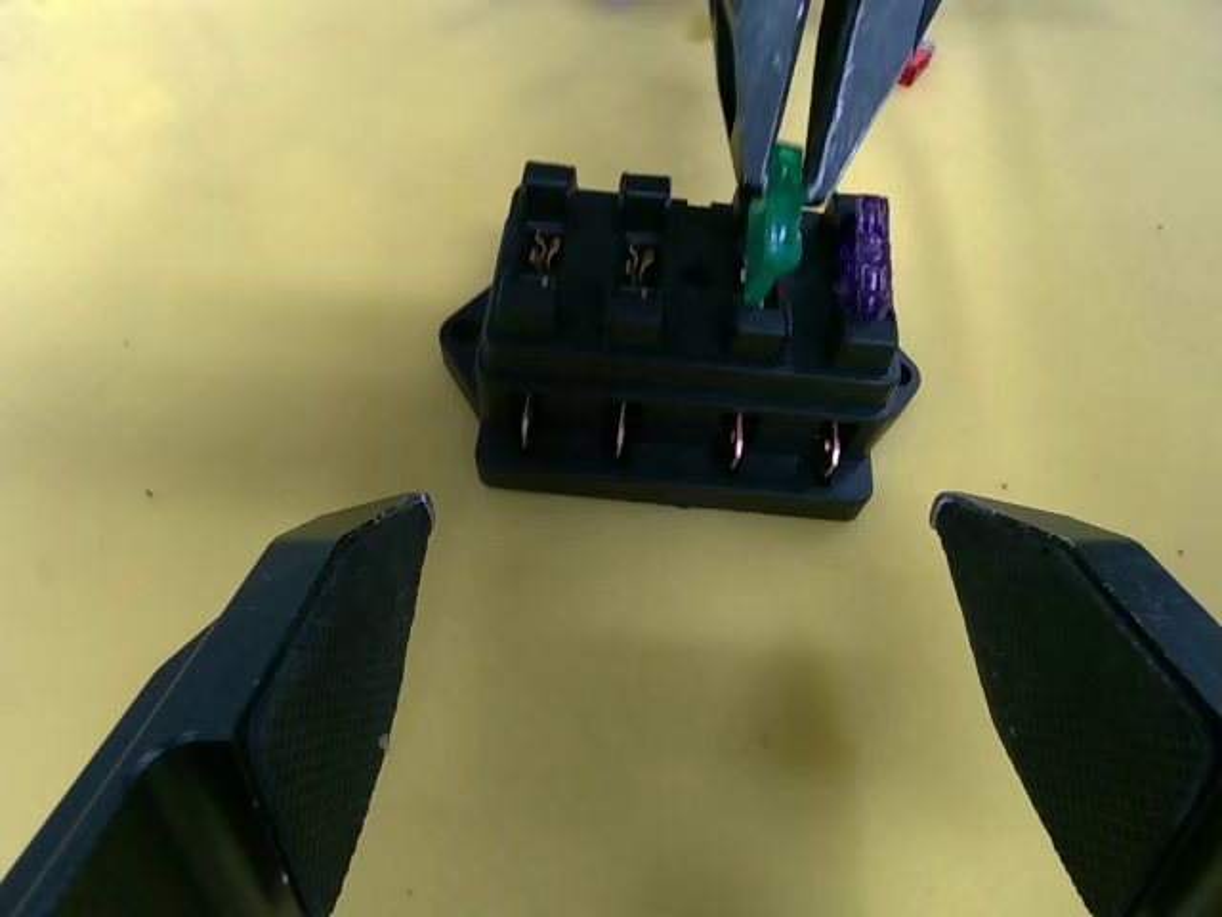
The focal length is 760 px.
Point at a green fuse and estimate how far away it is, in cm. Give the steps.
Position in the image: (772, 234)
Endpoints: (770, 288), (781, 143)
Size in the image = sqrt((781 - 770)^2 + (288 - 143)^2) = 145 px
True size ≈ 1.9 cm
Depth = focal length * true size / size in the image = 760 * 1.9 / 145 = 10.0 cm
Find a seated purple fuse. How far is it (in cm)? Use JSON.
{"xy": [865, 256], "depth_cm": 10.4}
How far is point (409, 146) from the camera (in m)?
0.157
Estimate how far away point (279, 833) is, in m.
0.061
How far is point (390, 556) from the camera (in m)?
0.086
